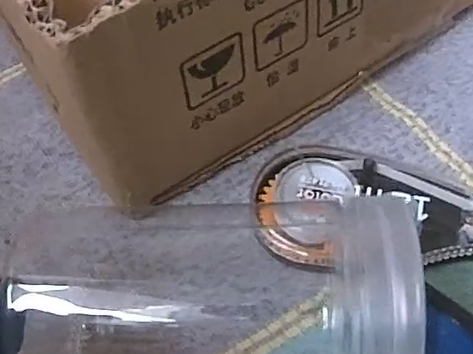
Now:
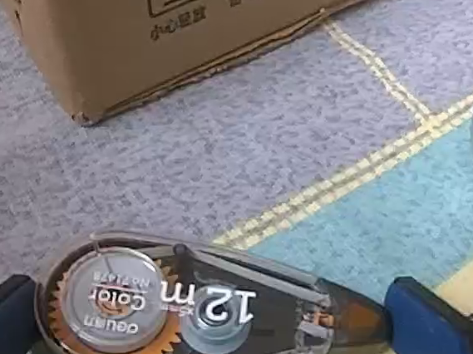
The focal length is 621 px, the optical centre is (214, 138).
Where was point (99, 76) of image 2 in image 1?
[144, 171]
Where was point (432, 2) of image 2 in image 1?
[470, 49]
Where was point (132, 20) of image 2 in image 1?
[172, 115]
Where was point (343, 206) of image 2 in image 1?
hidden
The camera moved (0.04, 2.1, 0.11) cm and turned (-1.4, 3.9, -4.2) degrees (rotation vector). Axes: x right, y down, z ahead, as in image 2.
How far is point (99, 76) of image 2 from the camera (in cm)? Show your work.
In image 1: (144, 171)
Lens distortion: small
Without the rotation = (144, 171) rotated by (1.4, -3.9, 4.2) degrees = (99, 149)
Disparity in y = 149 - 76 = 73 px
Pixels from centre = 149 - 138 = 11 px
Depth = (focal length * move down - pixels from centre * move ahead) / disparity = (621 * 2.1 - 11 * 0.11) / 73 = (1304.1 - 1.21) / 73 = 1302.89 / 73 = 17.8 cm
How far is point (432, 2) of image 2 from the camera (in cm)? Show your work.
In image 1: (470, 49)
Lens distortion: too large to triangulate
Depth ~ 23.9 cm
